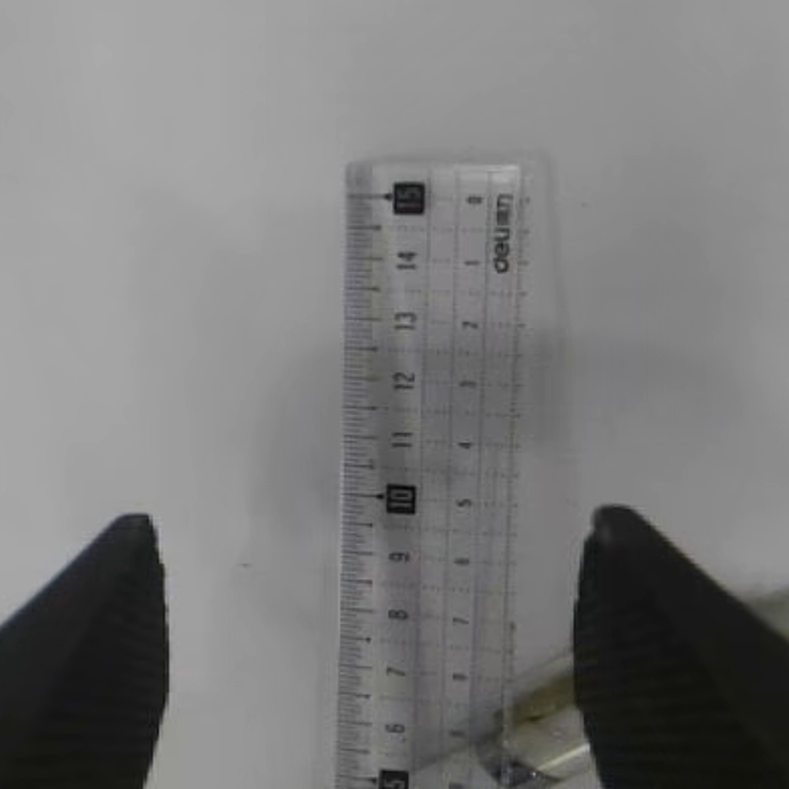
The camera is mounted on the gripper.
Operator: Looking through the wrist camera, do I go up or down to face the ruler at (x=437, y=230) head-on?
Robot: up
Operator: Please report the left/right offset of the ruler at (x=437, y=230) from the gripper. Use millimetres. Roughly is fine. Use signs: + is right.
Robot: +13
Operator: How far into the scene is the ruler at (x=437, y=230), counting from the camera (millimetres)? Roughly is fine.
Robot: 160
